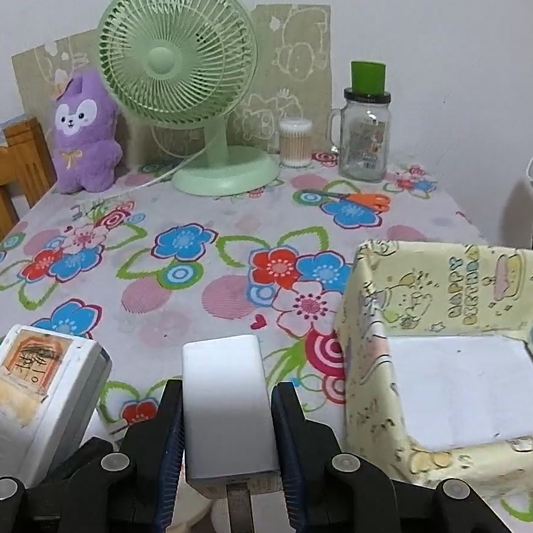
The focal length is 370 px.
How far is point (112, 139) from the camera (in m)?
0.574
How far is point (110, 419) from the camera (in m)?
0.264
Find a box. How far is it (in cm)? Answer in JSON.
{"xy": [406, 288], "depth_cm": 24.5}
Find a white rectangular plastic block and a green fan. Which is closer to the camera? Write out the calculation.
White rectangular plastic block: at (230, 434), depth ≈ 9.6 cm
Green fan: at (177, 43), depth ≈ 34.6 cm
Compare the depths: 9.6 < 34.6
Answer: white rectangular plastic block
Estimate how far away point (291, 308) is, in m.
0.337
